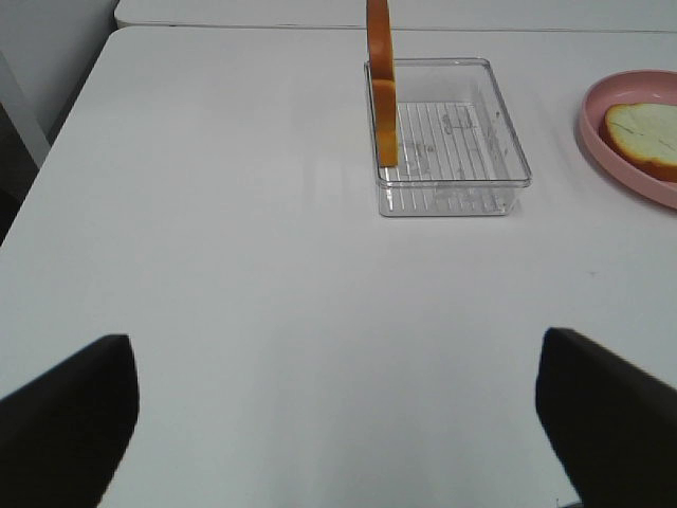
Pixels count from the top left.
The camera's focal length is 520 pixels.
(1) the spot at pixel (x=202, y=451) vs the spot at pixel (x=509, y=104), which is further away
Solution: The spot at pixel (x=509, y=104).
(2) the spot at pixel (x=639, y=463) vs the spot at pixel (x=538, y=219), which is further away
Solution: The spot at pixel (x=538, y=219).
(3) what depth is the spot at pixel (x=359, y=167) at
Answer in meters.
Solution: Approximately 0.521 m.
(4) Is the separation between the spot at pixel (x=23, y=215) and the camera under 0.3 m? Write 1 for yes and 0 for no.
Solution: 0
(5) The spot at pixel (x=67, y=207) — depth? Answer in meters.
Solution: Approximately 0.481 m.
